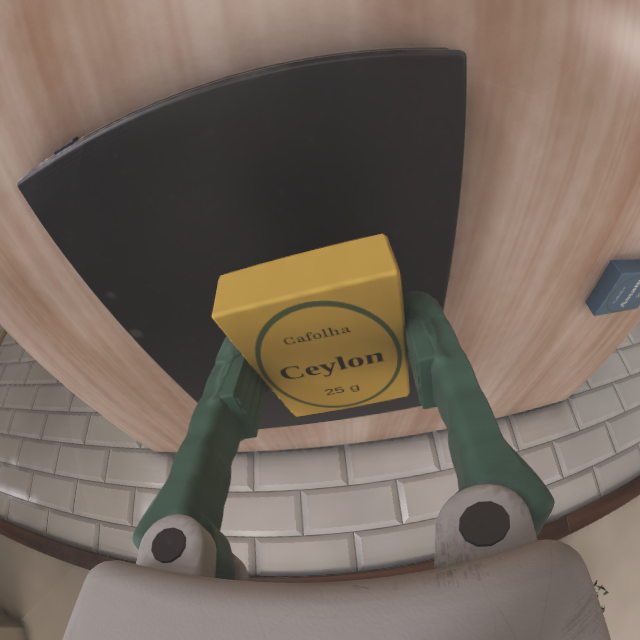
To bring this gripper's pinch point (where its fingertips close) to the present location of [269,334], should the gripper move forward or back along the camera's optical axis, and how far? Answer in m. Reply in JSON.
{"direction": "back", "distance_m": 0.029}

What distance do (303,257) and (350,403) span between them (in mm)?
80

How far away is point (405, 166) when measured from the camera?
0.135 meters

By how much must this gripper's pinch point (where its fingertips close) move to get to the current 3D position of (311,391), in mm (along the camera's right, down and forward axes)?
(-8, 21, 5)

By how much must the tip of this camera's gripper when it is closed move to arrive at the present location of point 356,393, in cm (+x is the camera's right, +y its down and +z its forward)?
(1.2, 2.3, 1.0)

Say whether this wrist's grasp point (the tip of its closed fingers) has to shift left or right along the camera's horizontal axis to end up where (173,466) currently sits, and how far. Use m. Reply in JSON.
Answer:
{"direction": "left", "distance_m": 0.046}

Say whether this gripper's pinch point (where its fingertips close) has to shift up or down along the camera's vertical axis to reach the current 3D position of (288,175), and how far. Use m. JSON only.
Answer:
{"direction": "up", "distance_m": 0.074}

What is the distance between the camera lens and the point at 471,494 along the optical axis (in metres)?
0.051

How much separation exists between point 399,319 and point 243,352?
55 mm

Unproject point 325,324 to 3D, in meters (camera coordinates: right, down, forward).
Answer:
(0.002, 0.001, 0.105)

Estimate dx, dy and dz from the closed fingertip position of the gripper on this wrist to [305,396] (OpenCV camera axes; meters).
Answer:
(-0.011, 0.024, 0.008)

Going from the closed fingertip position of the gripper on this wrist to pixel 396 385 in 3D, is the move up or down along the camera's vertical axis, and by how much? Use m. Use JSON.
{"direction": "down", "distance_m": 0.019}

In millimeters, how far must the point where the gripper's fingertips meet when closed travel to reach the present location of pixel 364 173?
78

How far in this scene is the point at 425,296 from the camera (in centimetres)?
11.8

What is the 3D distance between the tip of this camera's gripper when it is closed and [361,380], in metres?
0.020

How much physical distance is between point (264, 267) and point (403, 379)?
3.03 inches

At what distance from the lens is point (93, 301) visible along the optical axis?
0.212m

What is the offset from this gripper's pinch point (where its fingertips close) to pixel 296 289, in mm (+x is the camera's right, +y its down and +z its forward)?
(-11, -19, -40)

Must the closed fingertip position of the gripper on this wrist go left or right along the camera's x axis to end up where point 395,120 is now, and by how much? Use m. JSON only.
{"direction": "right", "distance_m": 0.027}

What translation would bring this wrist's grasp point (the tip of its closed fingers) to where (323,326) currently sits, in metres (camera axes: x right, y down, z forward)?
(-0.003, -0.008, -0.030)
